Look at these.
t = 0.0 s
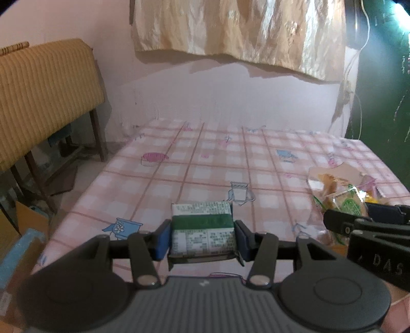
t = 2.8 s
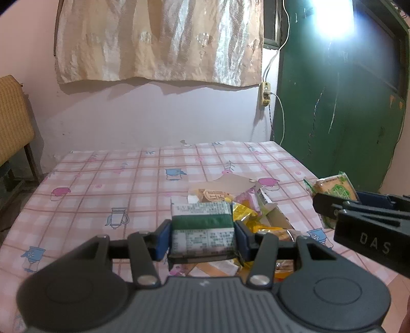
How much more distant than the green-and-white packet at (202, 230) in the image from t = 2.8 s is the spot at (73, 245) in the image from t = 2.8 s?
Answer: 5.9 inches
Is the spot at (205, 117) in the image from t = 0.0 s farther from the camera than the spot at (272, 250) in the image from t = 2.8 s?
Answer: yes
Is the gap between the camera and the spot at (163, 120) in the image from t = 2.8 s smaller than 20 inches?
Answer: no
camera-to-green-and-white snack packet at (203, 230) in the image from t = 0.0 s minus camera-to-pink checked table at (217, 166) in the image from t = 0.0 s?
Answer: -10.9 inches
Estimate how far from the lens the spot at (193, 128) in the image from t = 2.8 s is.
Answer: 45.2 inches
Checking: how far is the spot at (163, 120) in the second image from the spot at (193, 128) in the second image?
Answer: 7.7 inches
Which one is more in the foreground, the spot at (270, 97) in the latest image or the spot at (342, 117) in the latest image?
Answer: the spot at (342, 117) in the latest image
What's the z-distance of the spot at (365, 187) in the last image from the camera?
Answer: 23.9 inches
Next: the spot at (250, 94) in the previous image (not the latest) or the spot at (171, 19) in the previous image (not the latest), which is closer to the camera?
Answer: the spot at (171, 19) in the previous image (not the latest)
